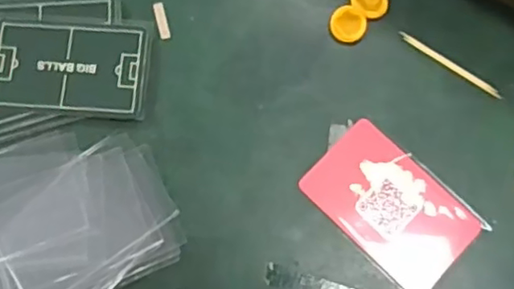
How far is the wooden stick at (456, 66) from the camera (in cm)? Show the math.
Edges: (399, 33), (501, 97)
Real span ≈ 6.8 cm
Span in the image = √((501 - 399)² + (97 - 33)²) = 120 px
Focal length ≈ 620 px
Depth = focal length · real span / span in the image = 620 · 6.8 / 120 = 35.1 cm
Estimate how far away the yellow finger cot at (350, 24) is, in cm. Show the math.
Edges: (348, 4), (348, 44)
Real span ≈ 2.3 cm
Span in the image = 44 - 4 = 40 px
Depth = focal length · real span / span in the image = 620 · 2.3 / 40 = 35.6 cm
